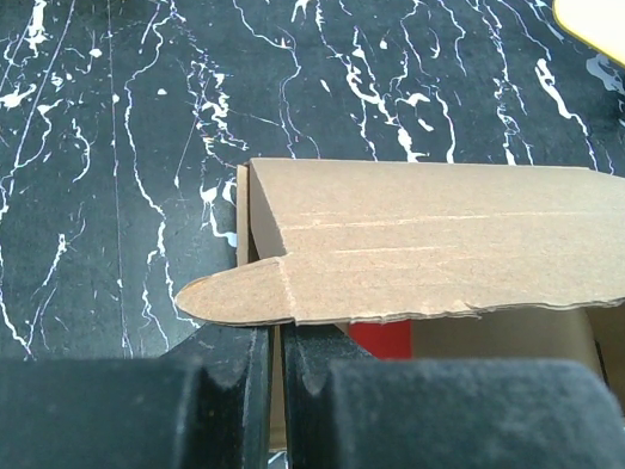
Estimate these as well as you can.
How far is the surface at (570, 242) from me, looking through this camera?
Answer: 13.5 cm
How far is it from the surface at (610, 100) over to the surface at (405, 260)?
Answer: 32.0 cm
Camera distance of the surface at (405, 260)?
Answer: 11.8 cm
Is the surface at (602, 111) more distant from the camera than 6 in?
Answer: Yep
